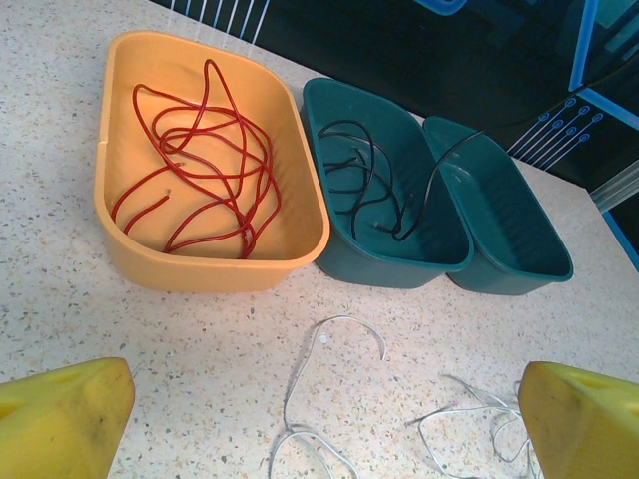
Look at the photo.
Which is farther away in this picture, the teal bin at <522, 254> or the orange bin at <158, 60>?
the teal bin

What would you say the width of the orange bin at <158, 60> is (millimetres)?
165 millimetres

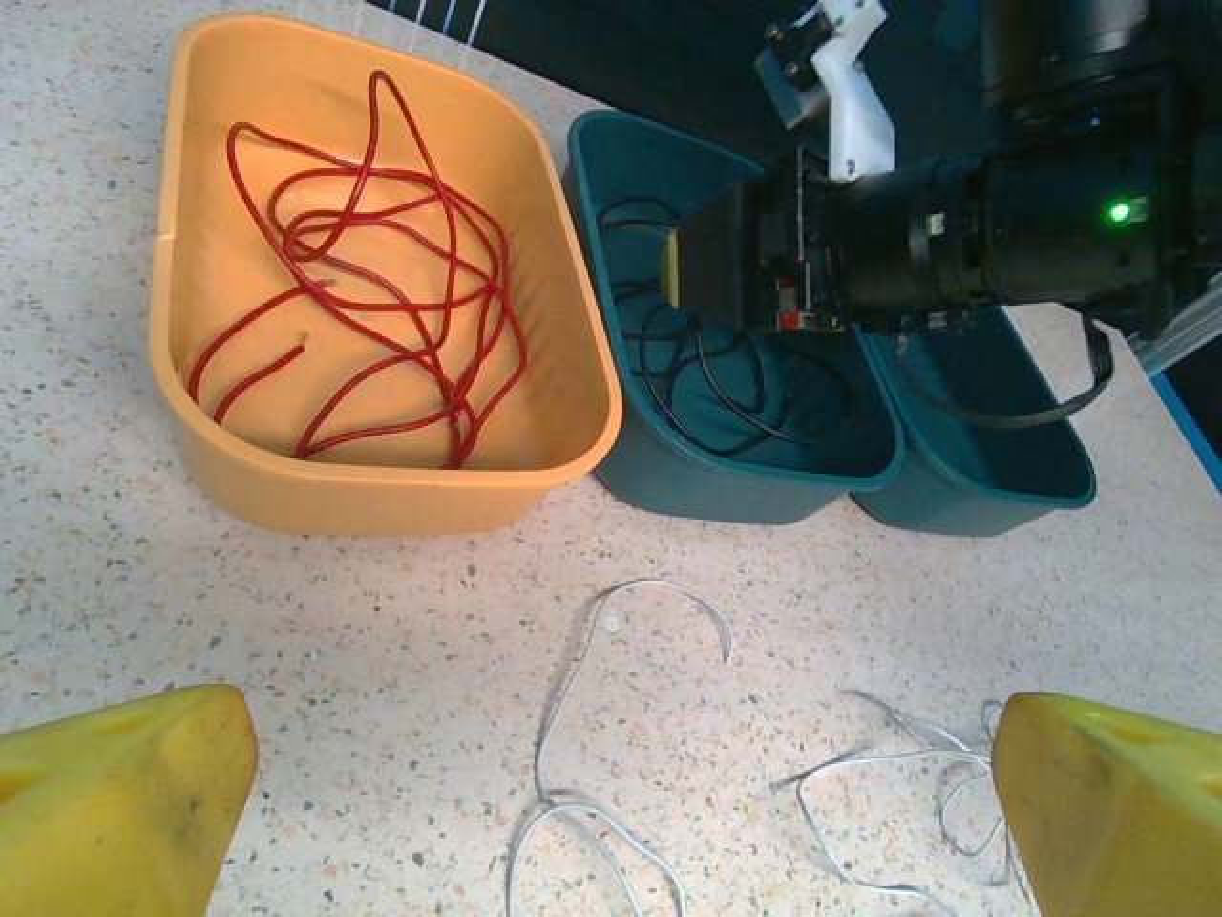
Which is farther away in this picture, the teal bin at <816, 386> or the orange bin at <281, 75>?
the teal bin

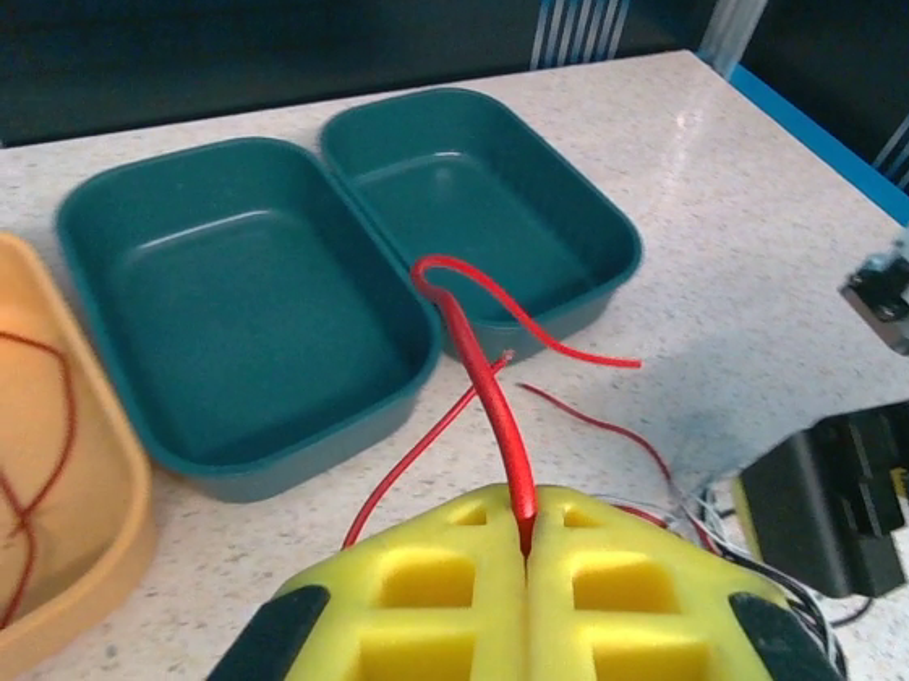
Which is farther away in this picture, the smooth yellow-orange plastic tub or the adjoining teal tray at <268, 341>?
the adjoining teal tray

